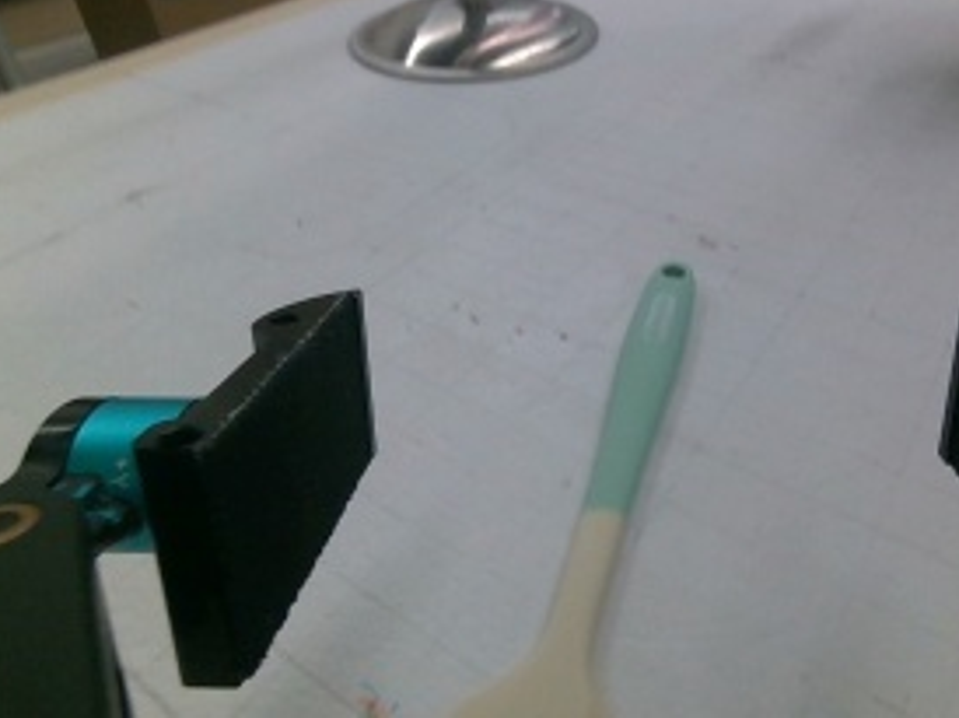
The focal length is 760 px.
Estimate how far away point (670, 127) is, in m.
0.360
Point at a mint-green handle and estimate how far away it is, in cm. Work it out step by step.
Pixel: (652, 341)
Edges: (615, 380), (668, 398)
Apparent size = sqrt((668 - 615)^2 + (398 - 380)^2) = 56 px
Actual size ≈ 1.6 cm
Distance = focal length * actual size / apparent size = 760 * 1.6 / 56 = 21.7 cm
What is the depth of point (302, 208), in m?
0.304
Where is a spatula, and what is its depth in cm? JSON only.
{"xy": [544, 677], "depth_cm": 15.7}
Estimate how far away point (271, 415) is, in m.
0.075
